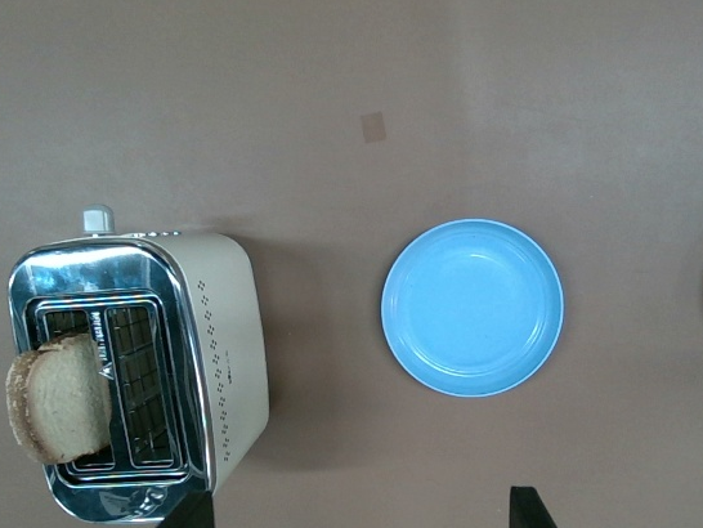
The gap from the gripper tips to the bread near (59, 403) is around 0.34 meters.
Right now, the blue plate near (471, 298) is 0.41 meters from the gripper tips.
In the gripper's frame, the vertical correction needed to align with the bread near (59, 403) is 0.03 meters down.
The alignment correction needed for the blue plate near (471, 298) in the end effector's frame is 0.09 meters right and 0.04 meters up.
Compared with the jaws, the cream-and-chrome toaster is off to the left.
